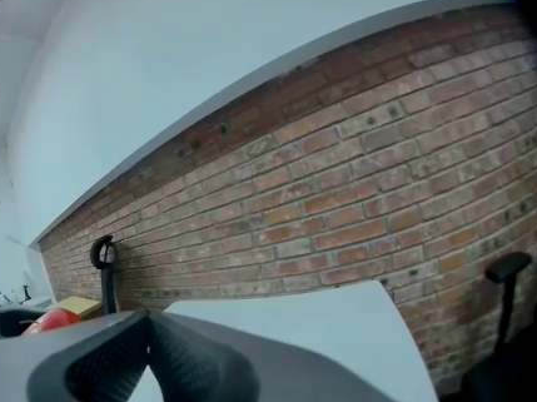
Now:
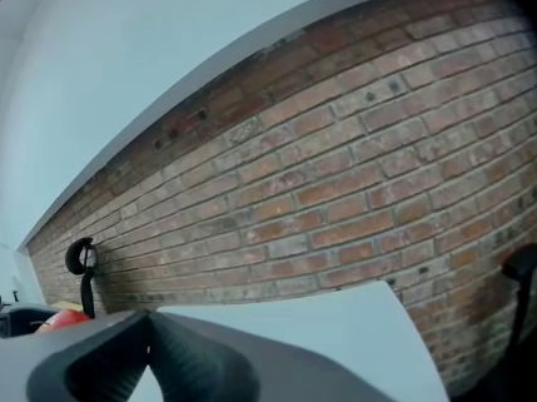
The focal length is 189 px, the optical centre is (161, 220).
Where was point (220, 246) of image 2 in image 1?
[235, 246]
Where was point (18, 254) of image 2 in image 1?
[30, 250]
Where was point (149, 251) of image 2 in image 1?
[168, 249]
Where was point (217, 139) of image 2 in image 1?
[235, 152]
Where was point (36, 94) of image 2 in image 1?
[59, 97]
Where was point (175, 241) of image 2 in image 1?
[193, 240]
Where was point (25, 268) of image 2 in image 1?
[36, 264]
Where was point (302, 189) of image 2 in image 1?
[308, 199]
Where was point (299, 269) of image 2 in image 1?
[303, 268]
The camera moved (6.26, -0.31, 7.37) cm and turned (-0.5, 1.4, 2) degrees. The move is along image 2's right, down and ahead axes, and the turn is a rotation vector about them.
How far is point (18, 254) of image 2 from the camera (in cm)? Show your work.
Match in image 1: (30, 250)
Lens distortion: too large to triangulate
Estimated depth ≈ 197.3 cm
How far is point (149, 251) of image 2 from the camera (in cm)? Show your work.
Match in image 1: (168, 249)
Lens distortion: small
With the camera's turn undone = (168, 249) rotated by (0.5, -1.4, -2) degrees = (164, 247)
Disparity in x = 164 − 149 = 15 px
Pixels from centre = 164 − 161 = 3 px
Depth = (focal length × move right − pixels from centre × move ahead) / disparity = (189 × 6.26 − 3 × 7.37) / 15 = (1183.14 − 22.11) / 15 = 1161.03 / 15 = 77.4 cm
